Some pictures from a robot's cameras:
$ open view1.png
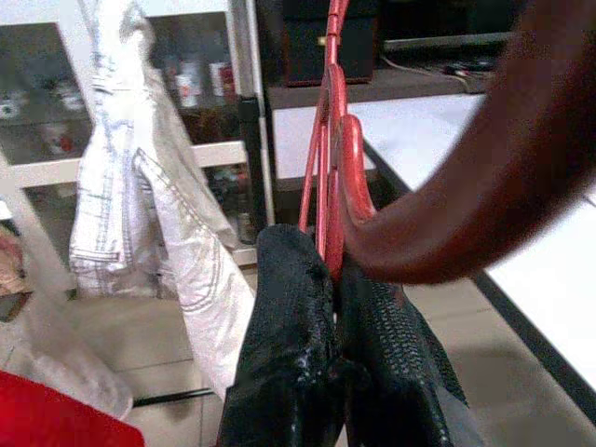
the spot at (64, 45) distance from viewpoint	0.86 m
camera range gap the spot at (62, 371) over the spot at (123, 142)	0.32 m
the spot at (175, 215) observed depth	0.46 m
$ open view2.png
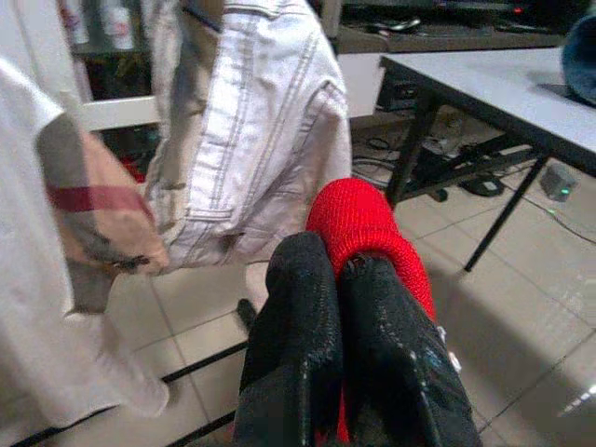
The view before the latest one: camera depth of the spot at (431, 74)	1.12 m
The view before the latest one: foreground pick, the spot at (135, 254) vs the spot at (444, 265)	the spot at (444, 265)
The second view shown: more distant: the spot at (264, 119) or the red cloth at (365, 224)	the spot at (264, 119)
